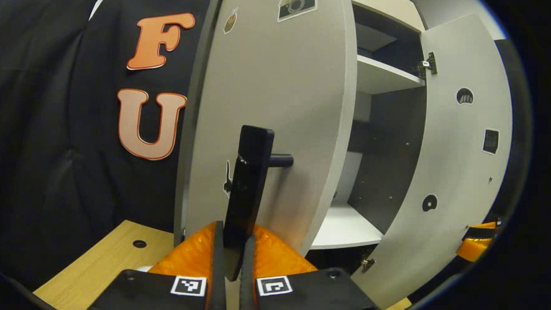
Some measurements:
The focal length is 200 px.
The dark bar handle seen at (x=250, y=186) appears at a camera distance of 110 millimetres.
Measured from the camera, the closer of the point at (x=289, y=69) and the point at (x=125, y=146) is the point at (x=289, y=69).
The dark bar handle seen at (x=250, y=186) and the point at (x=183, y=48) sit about 670 millimetres from each other.
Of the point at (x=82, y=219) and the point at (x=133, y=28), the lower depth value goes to the point at (x=133, y=28).
